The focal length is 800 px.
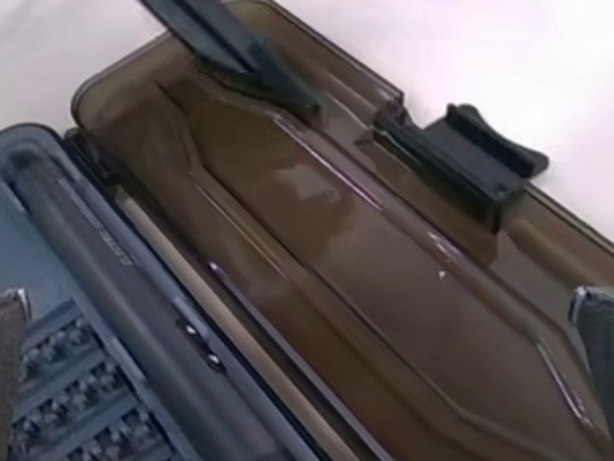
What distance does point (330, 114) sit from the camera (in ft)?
0.856

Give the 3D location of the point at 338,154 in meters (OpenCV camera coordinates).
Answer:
(0.009, -0.023, 0.252)

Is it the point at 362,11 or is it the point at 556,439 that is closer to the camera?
the point at 556,439

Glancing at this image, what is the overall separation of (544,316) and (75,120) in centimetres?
15.8

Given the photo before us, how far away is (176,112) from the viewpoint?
266mm

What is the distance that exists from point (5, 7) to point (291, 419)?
22.9 centimetres

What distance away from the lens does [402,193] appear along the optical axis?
0.242 meters

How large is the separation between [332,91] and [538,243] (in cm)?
8.2

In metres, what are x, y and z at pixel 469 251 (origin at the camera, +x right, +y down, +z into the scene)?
(0.044, 0.006, 0.228)

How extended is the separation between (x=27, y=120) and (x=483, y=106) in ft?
0.519

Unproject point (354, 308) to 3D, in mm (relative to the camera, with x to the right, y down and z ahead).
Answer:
(12, 21, 221)

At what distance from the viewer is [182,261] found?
0.760ft

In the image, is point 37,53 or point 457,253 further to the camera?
point 37,53

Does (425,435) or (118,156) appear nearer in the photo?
(425,435)

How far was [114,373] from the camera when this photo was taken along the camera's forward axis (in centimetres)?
20.5

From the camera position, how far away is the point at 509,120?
262 millimetres

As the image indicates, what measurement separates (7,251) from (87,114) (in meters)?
0.058

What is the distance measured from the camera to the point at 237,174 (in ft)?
0.823

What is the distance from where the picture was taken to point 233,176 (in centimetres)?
25.0

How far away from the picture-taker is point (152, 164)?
0.254m

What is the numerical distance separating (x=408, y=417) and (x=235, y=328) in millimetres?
51
